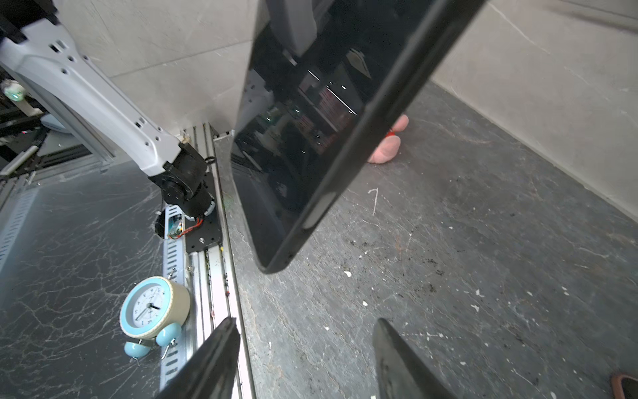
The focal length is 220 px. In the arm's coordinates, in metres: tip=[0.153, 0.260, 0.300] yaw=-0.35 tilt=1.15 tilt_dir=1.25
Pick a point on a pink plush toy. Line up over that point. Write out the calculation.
Pink plush toy: pixel (386, 151)
Spot straight below the gripper: (319, 374)
Gap right in the picture ≈ 0.153 m
Gap up in the picture ≈ 0.358 m
Picture right, in the arm's axes = (cos(yaw), sin(yaw)) = (cos(-0.35), sin(-0.35)) = (0.939, -0.343)
Picture up, in the arm's axes = (-sin(yaw), cos(yaw)) = (0.343, 0.939)
Move = gap right * picture right + gap up * picture up = 0.153 * (0.939, -0.343) + 0.358 * (0.343, 0.939) = (0.266, 0.284) m
New position = tip + move = (0.153, 0.260) + (0.266, 0.284) = (0.419, 0.544) m
Distance to move = sqrt(0.266^2 + 0.284^2) = 0.389 m
Lined up to begin with (within 0.02 m)? 0.389 >= 0.02, so no
